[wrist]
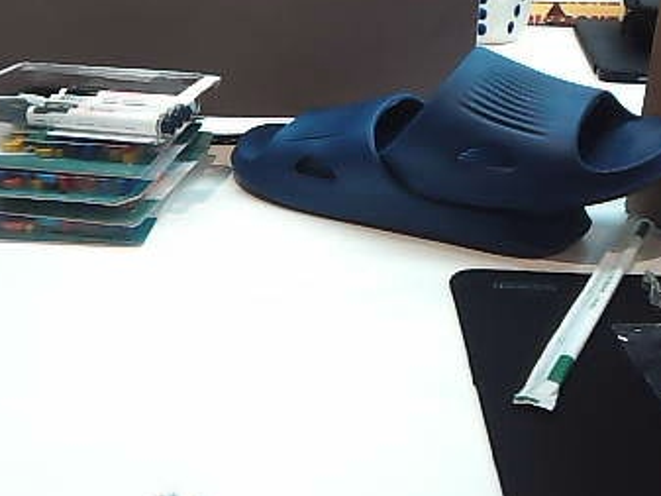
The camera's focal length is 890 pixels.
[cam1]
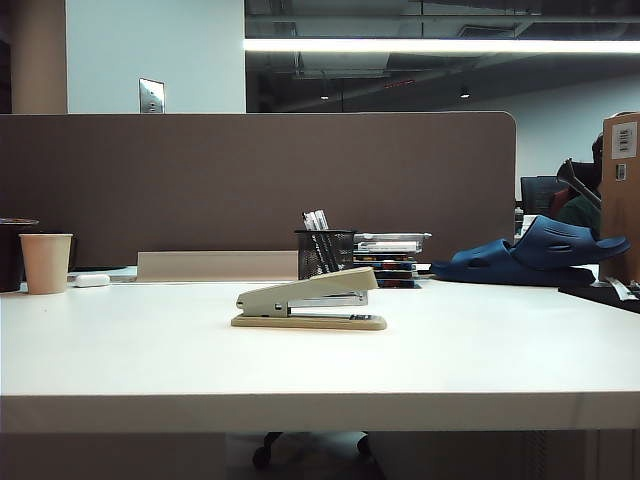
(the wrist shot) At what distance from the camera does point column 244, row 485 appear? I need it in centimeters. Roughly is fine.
39 cm.
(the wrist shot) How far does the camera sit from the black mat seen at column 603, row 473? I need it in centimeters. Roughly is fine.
40 cm.
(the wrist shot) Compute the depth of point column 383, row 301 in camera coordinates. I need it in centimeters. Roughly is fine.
54 cm.
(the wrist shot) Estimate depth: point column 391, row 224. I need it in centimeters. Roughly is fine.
62 cm.
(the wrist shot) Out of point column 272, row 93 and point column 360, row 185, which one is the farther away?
Point column 272, row 93.
